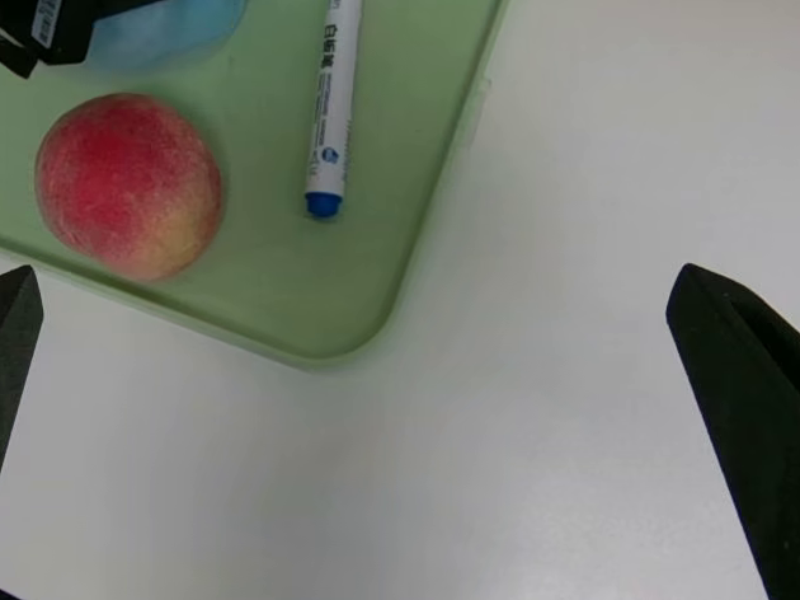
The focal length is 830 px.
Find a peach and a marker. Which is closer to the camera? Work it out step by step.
Peach: pixel (130, 184), depth ≈ 30.4 cm
Marker: pixel (333, 60), depth ≈ 34.3 cm
Comparison: 30.4 < 34.3
Closer to the camera: peach
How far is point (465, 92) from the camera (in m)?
0.345
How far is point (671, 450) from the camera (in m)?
0.317
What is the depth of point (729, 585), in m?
0.308
